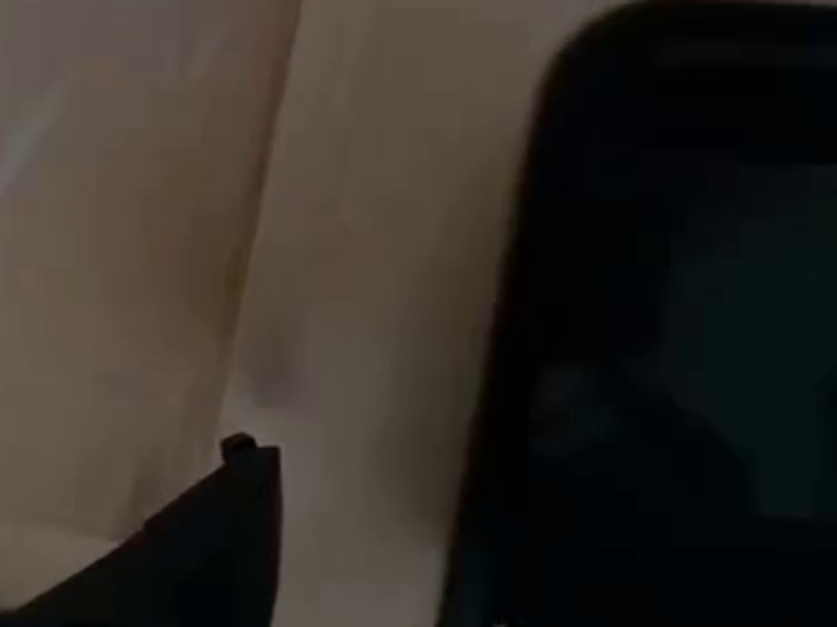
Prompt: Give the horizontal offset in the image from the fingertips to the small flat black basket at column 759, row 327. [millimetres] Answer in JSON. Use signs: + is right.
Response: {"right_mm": 54}

